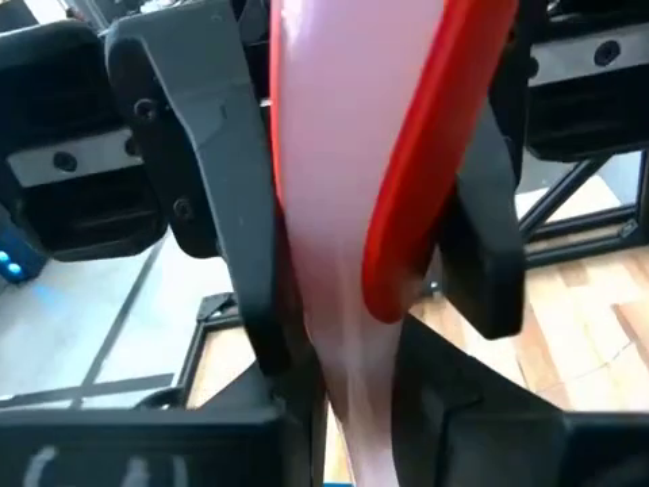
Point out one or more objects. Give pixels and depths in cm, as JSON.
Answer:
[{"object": "red-pink dish brush handle", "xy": [353, 203], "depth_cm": 6.4}]

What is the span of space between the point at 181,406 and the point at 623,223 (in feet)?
2.40

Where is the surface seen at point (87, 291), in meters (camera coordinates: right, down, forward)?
(-1.545, 0.312, 2.801)

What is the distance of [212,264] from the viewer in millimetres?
2549

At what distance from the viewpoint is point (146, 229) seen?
13.8cm

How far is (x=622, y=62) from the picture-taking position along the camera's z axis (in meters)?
0.12

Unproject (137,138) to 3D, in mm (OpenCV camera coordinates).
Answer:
(-46, -25, 105)

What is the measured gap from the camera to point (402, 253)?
6.7 centimetres

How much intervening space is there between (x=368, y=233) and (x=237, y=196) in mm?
22

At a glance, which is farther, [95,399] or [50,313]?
[50,313]

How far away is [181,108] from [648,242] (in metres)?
0.72

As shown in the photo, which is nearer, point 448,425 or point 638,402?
point 448,425

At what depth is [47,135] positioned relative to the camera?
0.385 feet

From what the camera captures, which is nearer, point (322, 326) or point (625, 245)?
point (322, 326)

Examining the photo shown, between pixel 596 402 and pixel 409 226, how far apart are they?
21.98 inches

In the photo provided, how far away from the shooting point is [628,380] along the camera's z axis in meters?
0.51

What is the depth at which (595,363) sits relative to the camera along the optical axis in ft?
1.75

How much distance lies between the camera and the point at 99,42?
11.0 centimetres
